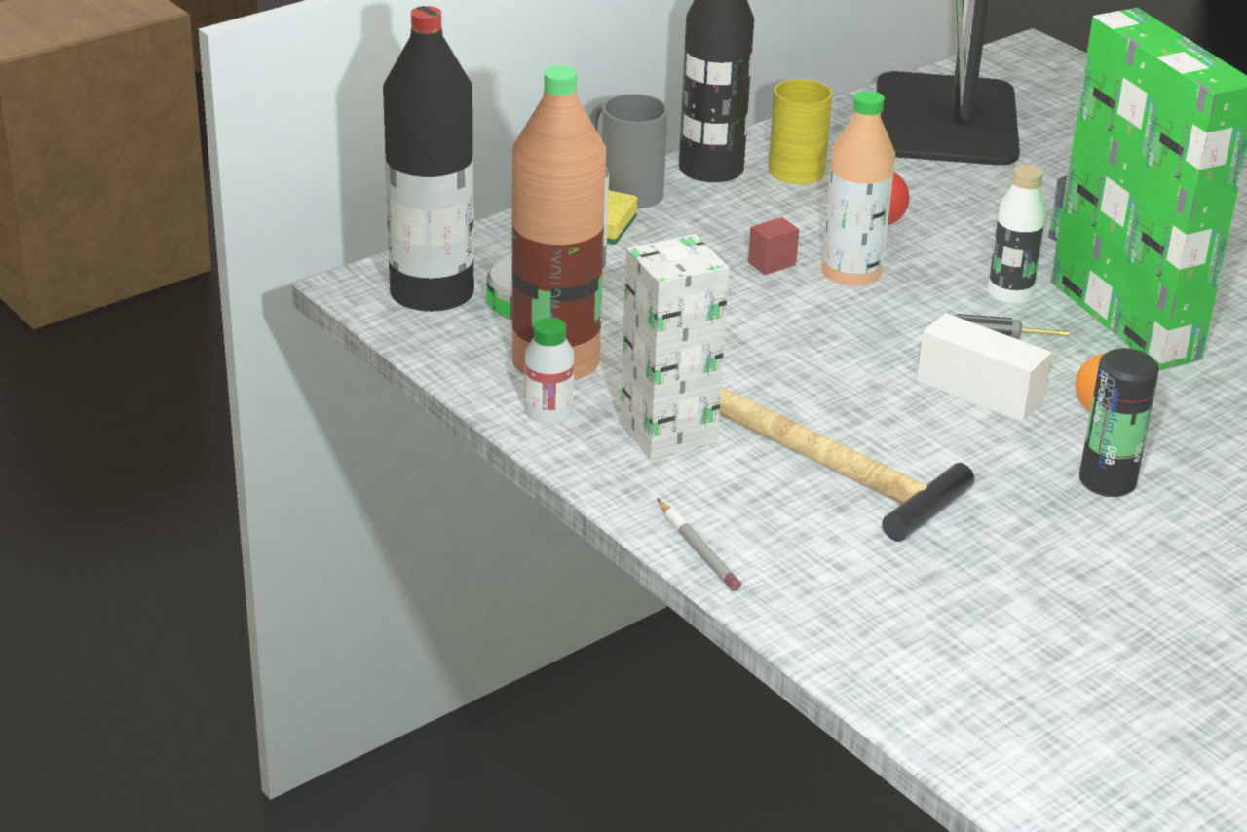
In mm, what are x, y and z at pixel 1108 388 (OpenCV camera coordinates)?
(433, -25, 1968)

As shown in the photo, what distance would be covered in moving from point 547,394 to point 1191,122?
25.94 inches

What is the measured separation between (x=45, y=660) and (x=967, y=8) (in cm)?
155.8

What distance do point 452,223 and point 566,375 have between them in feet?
0.779

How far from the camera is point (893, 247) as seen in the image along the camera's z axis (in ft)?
7.883

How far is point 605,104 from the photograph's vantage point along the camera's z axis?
2.432 metres

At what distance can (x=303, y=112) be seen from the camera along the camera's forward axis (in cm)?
236.2

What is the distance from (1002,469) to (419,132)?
649mm

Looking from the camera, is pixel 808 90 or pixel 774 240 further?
pixel 808 90

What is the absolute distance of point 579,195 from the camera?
6.725 ft

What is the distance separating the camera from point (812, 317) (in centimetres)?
227.7

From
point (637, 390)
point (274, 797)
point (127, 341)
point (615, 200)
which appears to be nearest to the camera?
point (637, 390)

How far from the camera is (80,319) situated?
12.421 feet

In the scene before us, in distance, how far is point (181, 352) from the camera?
370.9cm

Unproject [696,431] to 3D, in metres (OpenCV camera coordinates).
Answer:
(0.068, 0.014, 2.060)

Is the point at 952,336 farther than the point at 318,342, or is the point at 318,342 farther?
the point at 318,342

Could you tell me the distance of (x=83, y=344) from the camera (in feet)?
12.203
